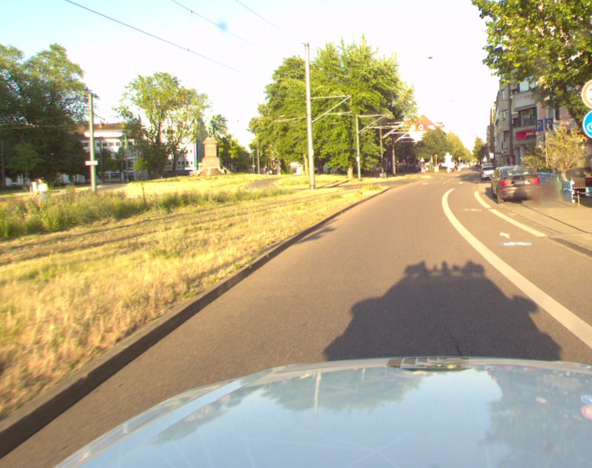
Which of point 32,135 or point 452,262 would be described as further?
point 32,135

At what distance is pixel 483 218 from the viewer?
14.4 meters

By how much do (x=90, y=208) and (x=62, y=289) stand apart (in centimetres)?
1263

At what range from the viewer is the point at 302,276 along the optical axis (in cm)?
744

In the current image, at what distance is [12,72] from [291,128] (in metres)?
36.9

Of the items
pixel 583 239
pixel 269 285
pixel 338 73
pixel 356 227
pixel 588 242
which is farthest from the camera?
pixel 338 73

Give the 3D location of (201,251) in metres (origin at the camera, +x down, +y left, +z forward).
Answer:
(0.26, 1.50, 9.46)

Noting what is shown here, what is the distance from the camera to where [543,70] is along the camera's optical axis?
674 inches

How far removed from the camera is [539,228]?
1132cm

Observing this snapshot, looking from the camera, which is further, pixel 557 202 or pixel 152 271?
pixel 557 202

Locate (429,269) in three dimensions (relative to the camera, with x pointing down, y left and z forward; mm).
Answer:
(549, -2041, 7433)

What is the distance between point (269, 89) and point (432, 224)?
181 ft

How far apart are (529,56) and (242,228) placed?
12194 millimetres

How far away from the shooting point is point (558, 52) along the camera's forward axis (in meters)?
15.7

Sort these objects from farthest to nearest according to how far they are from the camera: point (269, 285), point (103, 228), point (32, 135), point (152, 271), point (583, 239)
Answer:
point (32, 135), point (103, 228), point (583, 239), point (152, 271), point (269, 285)

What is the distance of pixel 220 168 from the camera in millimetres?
83399

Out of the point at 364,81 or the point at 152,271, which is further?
the point at 364,81

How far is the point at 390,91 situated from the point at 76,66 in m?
46.9

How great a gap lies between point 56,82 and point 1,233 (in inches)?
2907

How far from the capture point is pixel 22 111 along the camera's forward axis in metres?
78.0

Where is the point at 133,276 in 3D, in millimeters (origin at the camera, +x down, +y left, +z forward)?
(510, 2005, 7476)

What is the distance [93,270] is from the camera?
26.9 feet

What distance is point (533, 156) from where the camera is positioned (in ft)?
81.7
